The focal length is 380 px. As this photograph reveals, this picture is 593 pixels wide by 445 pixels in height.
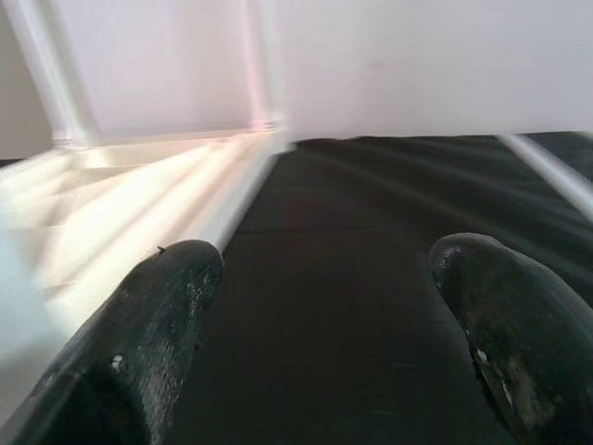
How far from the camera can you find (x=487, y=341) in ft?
0.239

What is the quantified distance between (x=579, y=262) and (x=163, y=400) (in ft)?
0.966

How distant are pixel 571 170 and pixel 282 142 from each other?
1.231 feet

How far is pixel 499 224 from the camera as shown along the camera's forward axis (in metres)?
0.326

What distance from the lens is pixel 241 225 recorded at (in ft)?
1.183

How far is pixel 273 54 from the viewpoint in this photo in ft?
1.798

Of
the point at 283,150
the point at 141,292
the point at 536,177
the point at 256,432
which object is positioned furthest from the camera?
the point at 283,150

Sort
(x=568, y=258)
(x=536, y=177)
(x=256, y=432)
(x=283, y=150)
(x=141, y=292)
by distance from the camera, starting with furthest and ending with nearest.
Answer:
(x=283, y=150)
(x=536, y=177)
(x=568, y=258)
(x=256, y=432)
(x=141, y=292)

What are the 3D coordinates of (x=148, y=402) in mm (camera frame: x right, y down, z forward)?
(-24, 30, 61)

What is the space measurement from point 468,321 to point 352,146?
50.8cm

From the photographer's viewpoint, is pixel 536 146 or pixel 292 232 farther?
pixel 536 146

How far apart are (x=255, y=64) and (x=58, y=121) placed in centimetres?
35.4

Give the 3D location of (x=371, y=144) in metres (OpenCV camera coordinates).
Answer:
(0.114, -0.113, 0.572)

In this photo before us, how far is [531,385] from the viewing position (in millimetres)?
63

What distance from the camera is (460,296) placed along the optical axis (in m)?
0.085

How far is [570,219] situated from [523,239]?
0.210 ft

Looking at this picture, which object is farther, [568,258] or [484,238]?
[568,258]

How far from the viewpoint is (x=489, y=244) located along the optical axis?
0.085 m

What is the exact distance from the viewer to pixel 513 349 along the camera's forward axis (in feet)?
0.218

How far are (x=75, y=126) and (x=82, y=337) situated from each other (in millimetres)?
691

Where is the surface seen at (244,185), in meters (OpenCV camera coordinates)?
(-0.059, -0.037, 0.426)

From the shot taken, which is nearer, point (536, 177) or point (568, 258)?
point (568, 258)

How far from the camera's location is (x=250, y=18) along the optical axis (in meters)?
0.518
